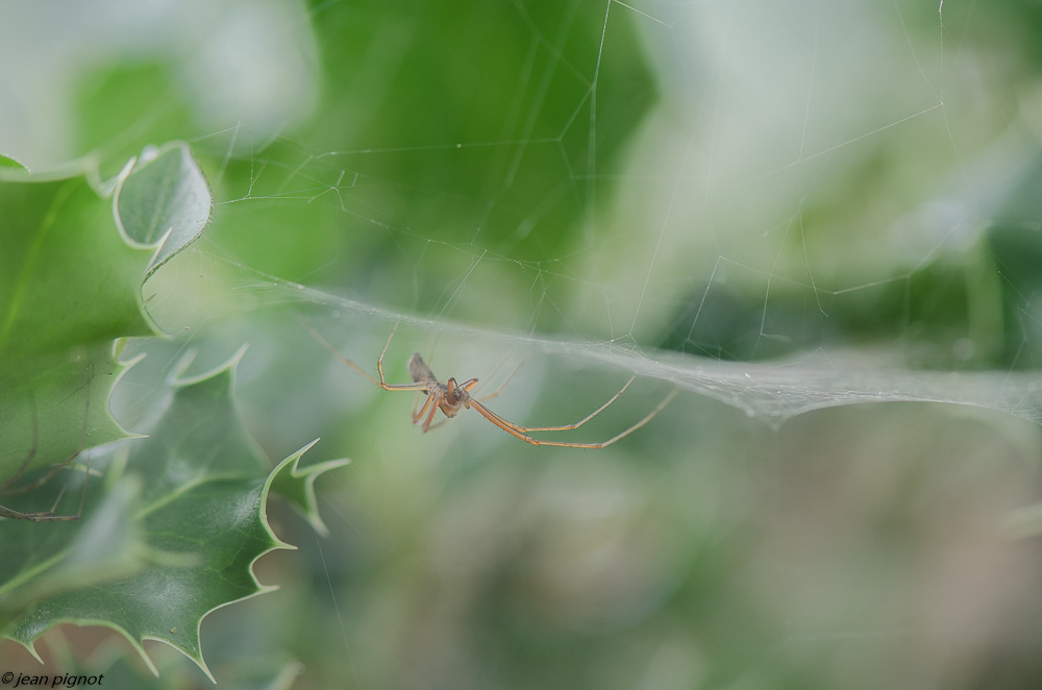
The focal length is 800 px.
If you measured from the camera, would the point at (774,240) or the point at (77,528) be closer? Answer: the point at (77,528)
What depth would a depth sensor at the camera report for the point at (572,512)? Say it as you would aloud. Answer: six centimetres
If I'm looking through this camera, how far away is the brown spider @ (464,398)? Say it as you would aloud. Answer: five centimetres
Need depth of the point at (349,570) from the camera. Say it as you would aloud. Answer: five centimetres
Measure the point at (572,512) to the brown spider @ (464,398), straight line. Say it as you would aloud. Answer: one centimetre
